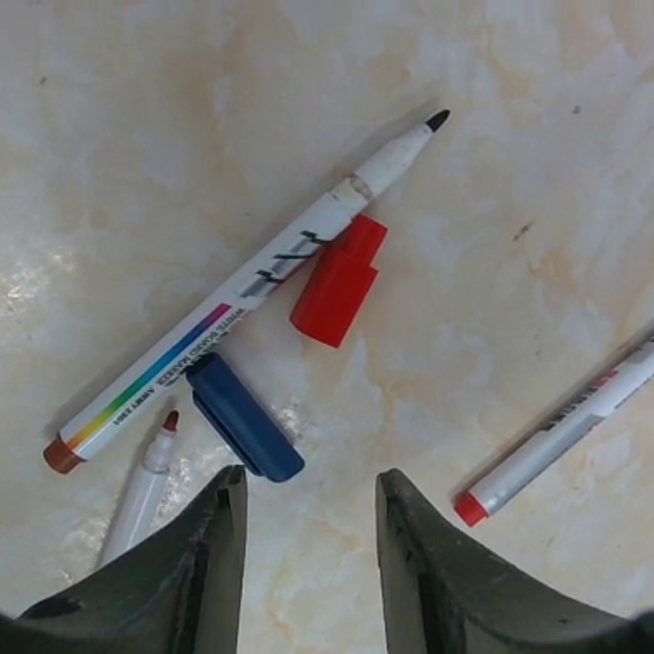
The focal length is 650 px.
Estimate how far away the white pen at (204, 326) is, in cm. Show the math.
Physical size ≈ 13.4 cm
Edges: (50, 465), (446, 111)
Apparent size = √((446 − 50)² + (465 − 111)²) = 531 px
Depth = focal length × physical size ÷ apparent size = 650 × 13.4 ÷ 531 = 16.4 cm
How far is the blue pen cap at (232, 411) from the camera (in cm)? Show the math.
Physical size ≈ 4.2 cm
Edges: (194, 363), (287, 478)
Apparent size = √((287 − 194)² + (478 − 363)²) = 148 px
Depth = focal length × physical size ÷ apparent size = 650 × 4.2 ÷ 148 = 18.4 cm
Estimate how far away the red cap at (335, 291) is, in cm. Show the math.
Physical size ≈ 3.4 cm
Edges: (311, 338), (372, 220)
Apparent size = √((372 − 311)² + (338 − 220)²) = 133 px
Depth = focal length × physical size ÷ apparent size = 650 × 3.4 ÷ 133 = 16.6 cm
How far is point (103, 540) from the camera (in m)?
0.188
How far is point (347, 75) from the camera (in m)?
0.157
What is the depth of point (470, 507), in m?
0.208
